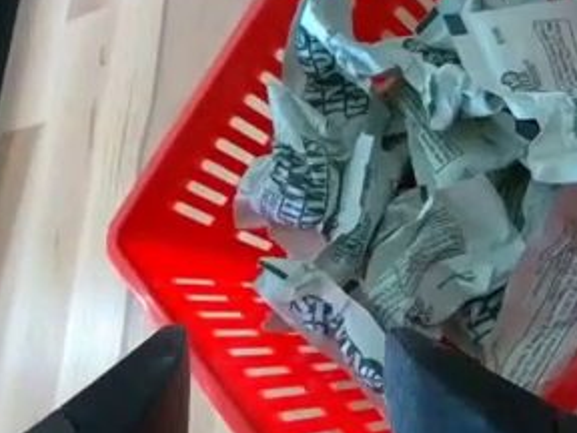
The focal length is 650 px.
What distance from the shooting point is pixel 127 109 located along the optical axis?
10.91 inches

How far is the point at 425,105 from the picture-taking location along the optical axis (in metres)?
0.149

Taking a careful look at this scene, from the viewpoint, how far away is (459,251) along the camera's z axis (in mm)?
142

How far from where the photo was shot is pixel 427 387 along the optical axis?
0.088 meters

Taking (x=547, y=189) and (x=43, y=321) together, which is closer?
(x=547, y=189)

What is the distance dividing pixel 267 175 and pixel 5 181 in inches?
8.24

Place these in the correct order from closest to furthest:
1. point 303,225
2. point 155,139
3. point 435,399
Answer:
1. point 435,399
2. point 303,225
3. point 155,139

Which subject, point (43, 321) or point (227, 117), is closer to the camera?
point (227, 117)

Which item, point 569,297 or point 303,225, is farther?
point 303,225

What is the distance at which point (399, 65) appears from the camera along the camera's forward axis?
0.154 m

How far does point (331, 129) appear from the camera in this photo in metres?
0.162

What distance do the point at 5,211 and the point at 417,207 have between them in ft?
0.767

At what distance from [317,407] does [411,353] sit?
0.062 metres

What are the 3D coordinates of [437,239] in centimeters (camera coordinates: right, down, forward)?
(3.1, 0.5, 14.2)

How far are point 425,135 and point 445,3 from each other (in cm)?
3.0

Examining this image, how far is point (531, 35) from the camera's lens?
13.9 cm

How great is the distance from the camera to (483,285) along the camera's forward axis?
5.50 inches

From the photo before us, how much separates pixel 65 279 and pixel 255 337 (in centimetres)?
14.0

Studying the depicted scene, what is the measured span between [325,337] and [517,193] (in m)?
0.054

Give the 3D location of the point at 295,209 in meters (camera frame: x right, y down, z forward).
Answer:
(0.001, -0.002, 0.166)

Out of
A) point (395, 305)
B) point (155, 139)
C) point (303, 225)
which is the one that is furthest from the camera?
point (155, 139)

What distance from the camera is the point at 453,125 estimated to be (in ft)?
0.497

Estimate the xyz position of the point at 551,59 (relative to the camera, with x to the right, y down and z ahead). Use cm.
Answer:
(5.2, -3.1, 13.6)
